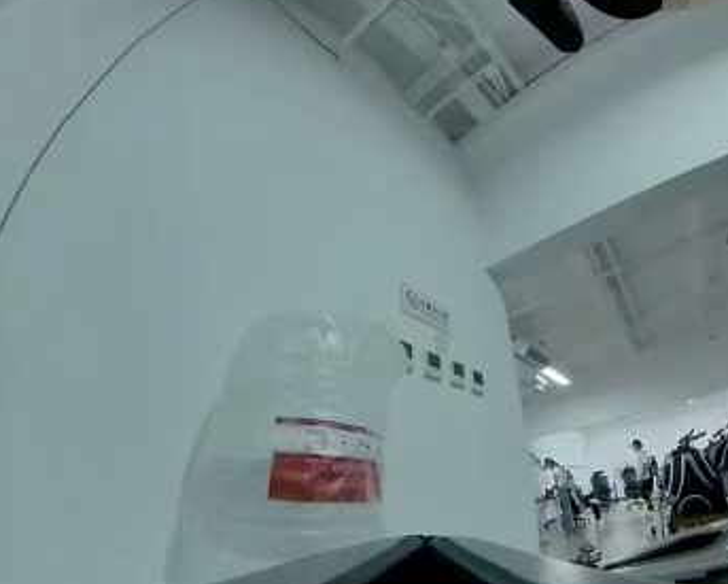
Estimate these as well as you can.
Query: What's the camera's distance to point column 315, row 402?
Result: 40.8 centimetres.
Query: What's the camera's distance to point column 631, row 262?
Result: 321.5 centimetres.
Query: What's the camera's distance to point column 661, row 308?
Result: 369.6 centimetres.
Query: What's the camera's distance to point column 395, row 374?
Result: 54.2 centimetres.
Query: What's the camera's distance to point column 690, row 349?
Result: 364.1 centimetres.
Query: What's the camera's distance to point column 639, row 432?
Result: 390.0 centimetres.
